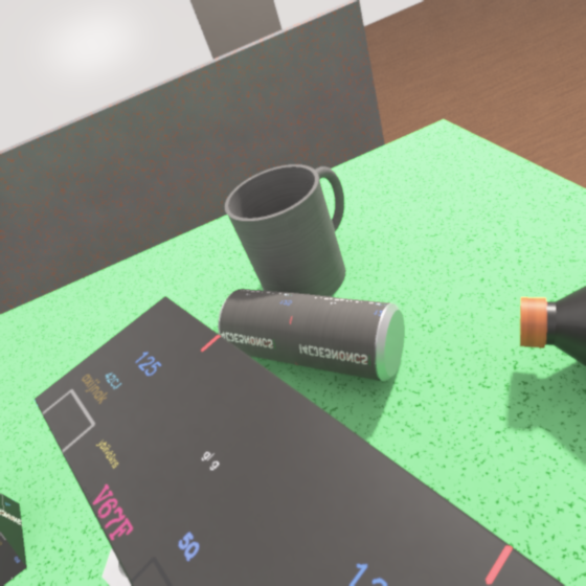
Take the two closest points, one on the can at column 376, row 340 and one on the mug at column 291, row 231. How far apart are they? About 1.4cm
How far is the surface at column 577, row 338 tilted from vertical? About 21°
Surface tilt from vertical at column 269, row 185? About 0°
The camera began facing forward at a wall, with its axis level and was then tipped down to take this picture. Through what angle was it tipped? About 40°
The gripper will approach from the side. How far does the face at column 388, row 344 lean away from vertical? About 1°
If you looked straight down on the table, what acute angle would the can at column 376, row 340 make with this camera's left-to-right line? About 25°
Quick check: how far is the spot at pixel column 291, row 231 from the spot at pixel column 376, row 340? About 11.0cm
